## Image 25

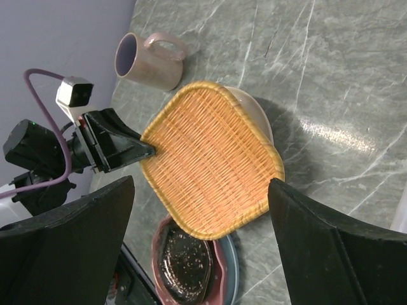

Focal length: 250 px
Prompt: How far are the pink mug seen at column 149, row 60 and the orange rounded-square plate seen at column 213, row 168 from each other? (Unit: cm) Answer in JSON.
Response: {"estimate_cm": 25.7}

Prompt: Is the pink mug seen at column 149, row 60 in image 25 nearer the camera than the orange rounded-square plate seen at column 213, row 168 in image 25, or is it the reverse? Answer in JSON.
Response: {"estimate": "orange rounded-square plate"}

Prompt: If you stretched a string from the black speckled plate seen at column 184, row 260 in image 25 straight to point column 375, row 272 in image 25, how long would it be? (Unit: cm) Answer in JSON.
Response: {"estimate_cm": 43.4}

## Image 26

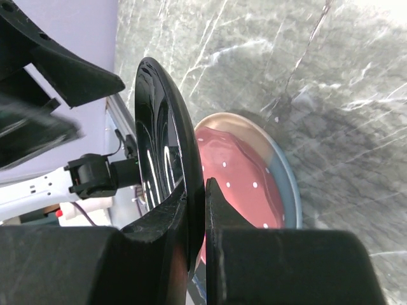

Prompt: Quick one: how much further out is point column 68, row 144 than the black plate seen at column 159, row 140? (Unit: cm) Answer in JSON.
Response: {"estimate_cm": 55.4}

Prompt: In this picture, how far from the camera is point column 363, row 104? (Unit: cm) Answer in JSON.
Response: {"estimate_cm": 18.3}

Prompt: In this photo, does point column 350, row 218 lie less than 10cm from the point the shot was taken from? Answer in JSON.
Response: {"estimate": false}

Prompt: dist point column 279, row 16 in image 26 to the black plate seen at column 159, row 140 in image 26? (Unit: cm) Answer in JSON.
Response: {"estimate_cm": 15.8}

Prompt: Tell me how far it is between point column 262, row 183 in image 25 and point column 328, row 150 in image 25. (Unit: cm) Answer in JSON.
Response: {"estimate_cm": 9.7}

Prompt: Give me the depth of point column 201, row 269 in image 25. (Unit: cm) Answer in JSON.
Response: {"estimate_cm": 41.4}

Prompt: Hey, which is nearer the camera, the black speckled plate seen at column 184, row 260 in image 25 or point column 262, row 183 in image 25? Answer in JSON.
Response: {"estimate": "point column 262, row 183 in image 25"}

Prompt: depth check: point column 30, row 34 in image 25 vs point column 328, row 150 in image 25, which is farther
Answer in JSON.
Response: {"estimate": "point column 30, row 34 in image 25"}

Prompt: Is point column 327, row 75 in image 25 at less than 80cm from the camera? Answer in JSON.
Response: {"estimate": true}

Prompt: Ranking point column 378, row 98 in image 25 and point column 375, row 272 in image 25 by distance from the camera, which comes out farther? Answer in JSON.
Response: {"estimate": "point column 378, row 98 in image 25"}

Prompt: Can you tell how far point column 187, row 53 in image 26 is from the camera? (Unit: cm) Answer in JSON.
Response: {"estimate_cm": 36.4}

